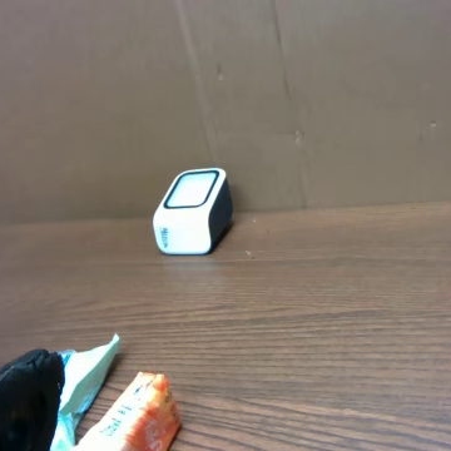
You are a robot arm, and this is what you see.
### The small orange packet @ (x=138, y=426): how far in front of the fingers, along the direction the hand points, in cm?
Estimated 11.4 cm.

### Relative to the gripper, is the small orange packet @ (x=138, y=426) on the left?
yes

